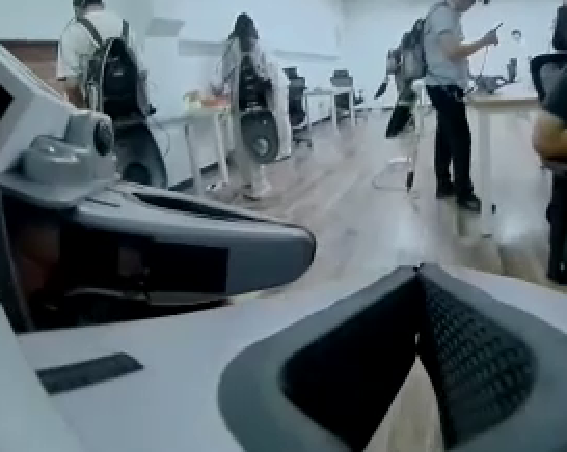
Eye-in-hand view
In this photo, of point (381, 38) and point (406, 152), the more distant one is point (381, 38).
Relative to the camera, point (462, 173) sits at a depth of 1.7 meters.
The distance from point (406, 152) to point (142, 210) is 3.5 meters.
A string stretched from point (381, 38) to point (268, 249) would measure 5.6 meters.
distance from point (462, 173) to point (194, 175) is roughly 2.1 meters
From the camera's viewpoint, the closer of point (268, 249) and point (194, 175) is point (268, 249).
